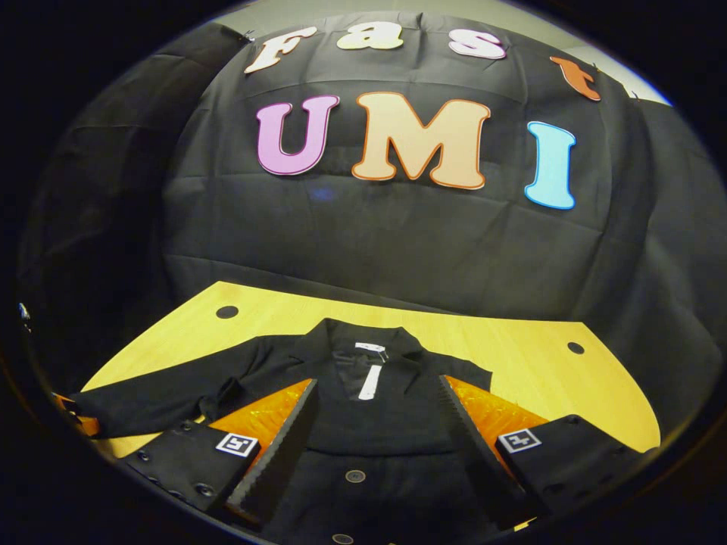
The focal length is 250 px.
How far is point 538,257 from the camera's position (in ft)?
1.953

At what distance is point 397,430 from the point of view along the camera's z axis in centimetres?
24.1

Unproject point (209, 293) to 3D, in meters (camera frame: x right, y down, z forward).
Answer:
(-0.420, 0.053, 0.584)

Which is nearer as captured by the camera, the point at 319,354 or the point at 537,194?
the point at 319,354

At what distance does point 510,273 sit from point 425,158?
0.435 metres

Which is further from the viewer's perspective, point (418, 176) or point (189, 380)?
point (418, 176)

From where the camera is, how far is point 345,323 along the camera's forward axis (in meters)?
0.496

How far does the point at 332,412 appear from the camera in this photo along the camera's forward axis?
0.272m

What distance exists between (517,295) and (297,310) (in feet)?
2.044

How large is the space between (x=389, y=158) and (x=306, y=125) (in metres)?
0.287

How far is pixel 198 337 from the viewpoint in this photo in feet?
1.295

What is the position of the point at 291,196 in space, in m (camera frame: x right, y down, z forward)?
(-0.218, -0.268, 0.714)

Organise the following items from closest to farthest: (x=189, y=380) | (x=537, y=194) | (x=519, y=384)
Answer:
(x=189, y=380) < (x=519, y=384) < (x=537, y=194)

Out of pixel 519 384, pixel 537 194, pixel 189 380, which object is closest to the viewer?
pixel 189 380

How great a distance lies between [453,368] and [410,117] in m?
0.690

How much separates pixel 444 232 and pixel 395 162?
0.842ft

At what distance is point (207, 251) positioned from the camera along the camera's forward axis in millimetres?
844

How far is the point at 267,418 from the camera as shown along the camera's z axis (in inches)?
3.49

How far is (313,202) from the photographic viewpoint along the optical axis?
70.8 cm

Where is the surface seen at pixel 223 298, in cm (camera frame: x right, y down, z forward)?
(-36.2, 6.7, 57.0)

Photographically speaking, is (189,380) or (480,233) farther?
(480,233)

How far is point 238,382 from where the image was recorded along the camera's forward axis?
0.282m

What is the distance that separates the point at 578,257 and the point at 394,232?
587 mm
